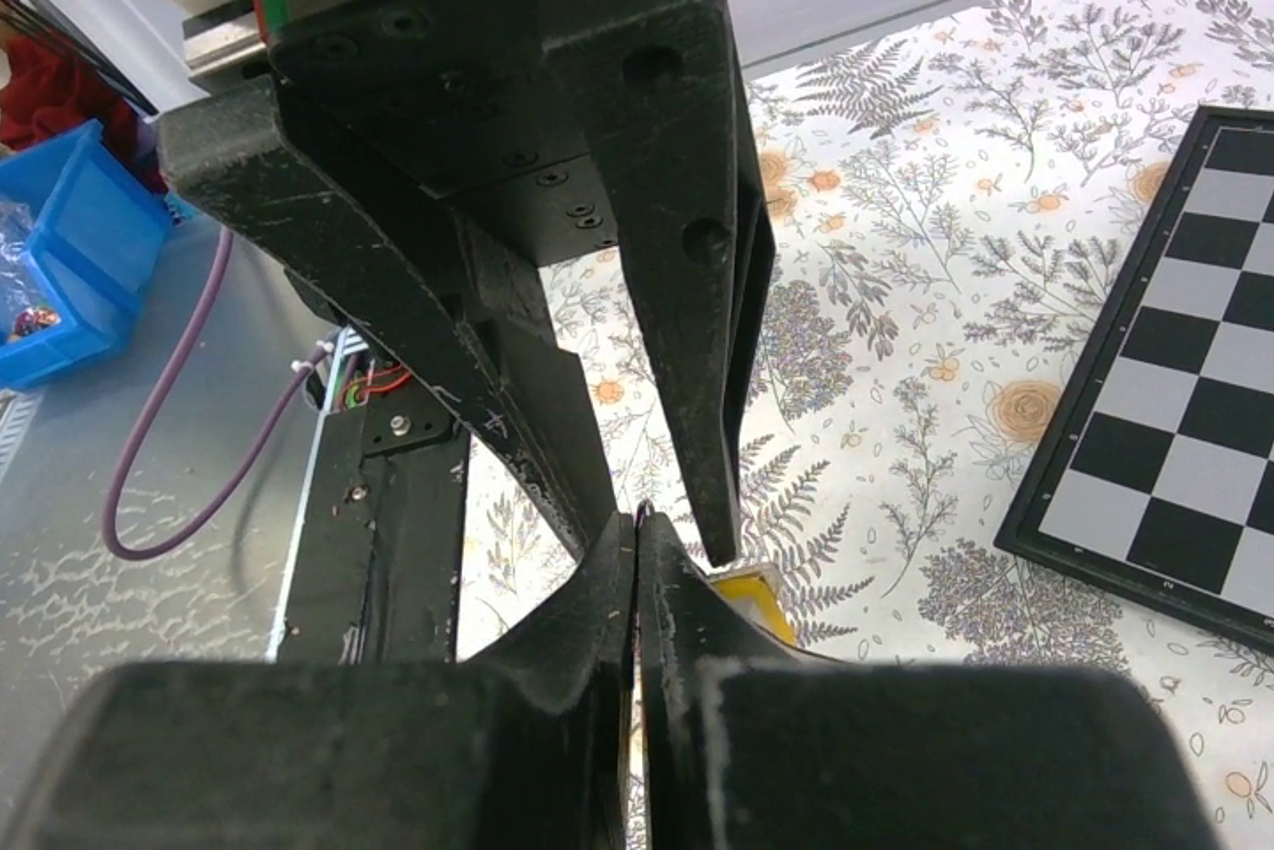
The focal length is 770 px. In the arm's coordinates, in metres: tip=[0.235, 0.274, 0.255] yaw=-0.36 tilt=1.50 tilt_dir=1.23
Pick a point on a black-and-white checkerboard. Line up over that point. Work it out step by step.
Black-and-white checkerboard: at (1200, 496)
Where the gripper would land: (811, 780)
Error right in the image ~ 0.188 m
Error up in the image ~ 0.101 m
Image right, in the arm's axes = (cos(yaw), sin(yaw)) = (cos(-0.36), sin(-0.36)) = (0.936, -0.352)
Image up, in the arm's axes = (-sin(yaw), cos(yaw)) = (0.352, 0.936)
Move = error right * image right + error up * image up = 0.188 * (0.936, -0.352) + 0.101 * (0.352, 0.936) = (0.212, 0.028) m
Target = tip + move = (0.235, 0.274) + (0.212, 0.028) = (0.447, 0.302) m
Length of the move = sqrt(0.212**2 + 0.028**2) = 0.214 m
Lined up to begin with (within 0.02 m)? 0.214 >= 0.02, so no
